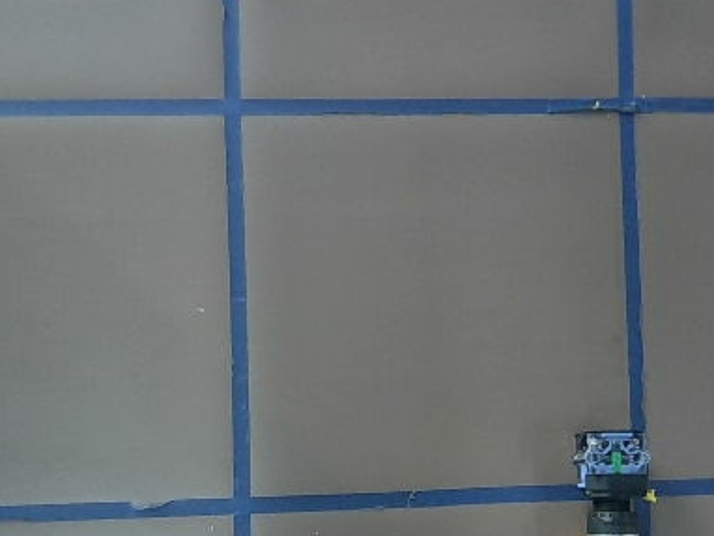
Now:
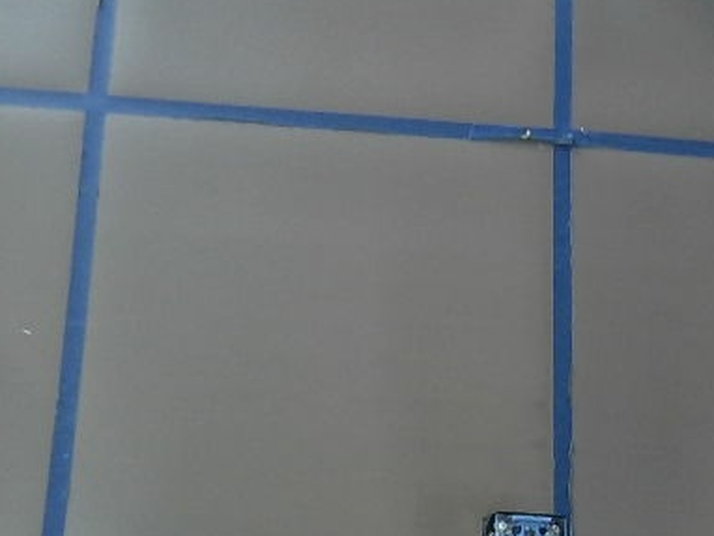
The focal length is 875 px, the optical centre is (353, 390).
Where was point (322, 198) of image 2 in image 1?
[428, 177]
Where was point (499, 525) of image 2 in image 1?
[592, 441]
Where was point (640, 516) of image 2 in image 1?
[700, 423]
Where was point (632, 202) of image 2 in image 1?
[688, 159]
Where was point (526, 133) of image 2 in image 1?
[595, 104]
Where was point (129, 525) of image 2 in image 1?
[299, 458]
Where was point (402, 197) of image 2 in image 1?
[495, 170]
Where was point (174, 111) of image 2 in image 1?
[299, 109]
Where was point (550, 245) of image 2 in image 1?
[620, 202]
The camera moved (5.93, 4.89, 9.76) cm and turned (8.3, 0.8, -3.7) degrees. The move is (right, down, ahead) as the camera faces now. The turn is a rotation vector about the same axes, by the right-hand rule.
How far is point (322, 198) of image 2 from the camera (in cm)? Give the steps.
Same point in image 1: (428, 177)
Lens distortion: small
Corrected for the turn = (428, 177) rotated by (-8.3, -0.8, 3.7) degrees = (423, 312)
Parallax in y = 312 − 198 = 114 px
Pixels from centre = 312 − 390 = -78 px
Depth = (focal length × move down − pixels from centre × move ahead) ÷ parallax = (875 × 4.89 − (-78) × 9.76) ÷ 114 = (4278.75 − (-761.28)) ÷ 114 = 5040.03 ÷ 114 = 44.2 cm
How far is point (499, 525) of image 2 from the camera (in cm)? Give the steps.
Same point in image 1: (592, 441)
Lens distortion: small
Corrected for the turn = (592, 441) rotated by (-8.3, -0.8, 3.7) degrees = (576, 585)
Parallax in x = 576 − 499 = 77 px
Pixels from centre = 576 − 353 = 223 px
Depth = (focal length × move right − pixels from centre × move ahead) ÷ parallax = (875 × 5.93 − 223 × 9.76) ÷ 77 = (5188.75 − 2176.48) ÷ 77 = 3012.27 ÷ 77 = 39.1 cm
